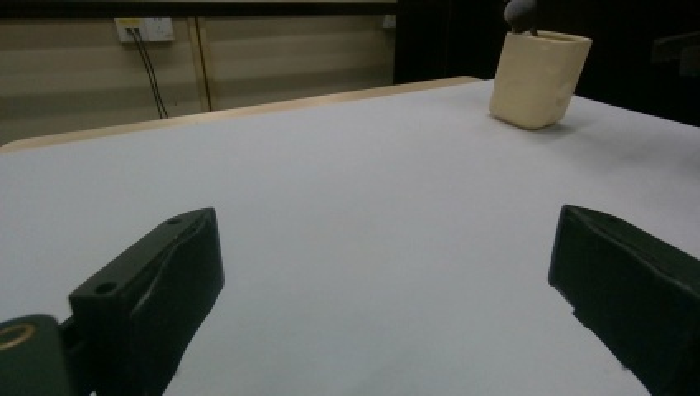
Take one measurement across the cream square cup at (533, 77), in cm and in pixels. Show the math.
Physical size ~ 9.6 cm
Edges: (497, 67), (573, 88)
Size in the image = sqrt((573 - 497)**2 + (88 - 67)**2) = 79 px
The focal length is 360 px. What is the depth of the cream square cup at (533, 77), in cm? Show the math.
Distance from the camera = focal length * physical size / size in the image = 360 * 9.6 / 79 = 43.7 cm
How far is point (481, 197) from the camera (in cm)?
31.8
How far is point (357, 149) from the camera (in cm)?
38.9
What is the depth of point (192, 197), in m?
0.293
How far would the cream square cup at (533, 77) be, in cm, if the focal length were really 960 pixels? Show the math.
Distance from the camera = focal length * physical size / size in the image = 960 * 9.6 / 79 = 116.7 cm
